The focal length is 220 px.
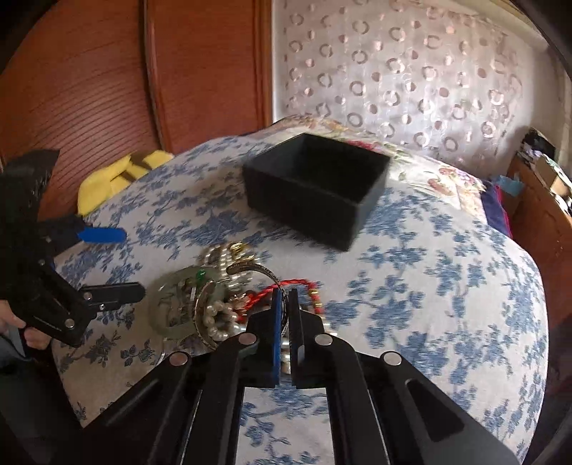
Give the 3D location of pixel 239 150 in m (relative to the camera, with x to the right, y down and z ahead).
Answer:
(-0.085, -0.169, 0.381)

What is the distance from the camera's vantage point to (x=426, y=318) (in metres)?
0.150

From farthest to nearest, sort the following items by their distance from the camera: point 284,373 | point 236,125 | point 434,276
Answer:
1. point 236,125
2. point 434,276
3. point 284,373

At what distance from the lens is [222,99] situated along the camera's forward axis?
95.7cm

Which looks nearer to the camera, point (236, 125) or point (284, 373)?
point (284, 373)

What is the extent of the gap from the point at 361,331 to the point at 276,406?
83mm

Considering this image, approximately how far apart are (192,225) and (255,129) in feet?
4.155

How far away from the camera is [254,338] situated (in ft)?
0.253

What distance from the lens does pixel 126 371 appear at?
120 millimetres

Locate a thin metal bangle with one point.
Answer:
(259, 268)

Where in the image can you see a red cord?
[292,281]

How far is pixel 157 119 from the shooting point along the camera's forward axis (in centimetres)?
70.5

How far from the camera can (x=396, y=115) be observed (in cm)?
154.8

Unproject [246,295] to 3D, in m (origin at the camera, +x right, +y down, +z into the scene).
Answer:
(-0.029, 0.041, 0.160)

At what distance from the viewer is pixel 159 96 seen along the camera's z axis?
648 mm

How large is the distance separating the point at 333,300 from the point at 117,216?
31.2cm

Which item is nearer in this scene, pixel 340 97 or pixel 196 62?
pixel 196 62

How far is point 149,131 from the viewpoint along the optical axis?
0.722m

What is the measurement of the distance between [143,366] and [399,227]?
28.5 cm
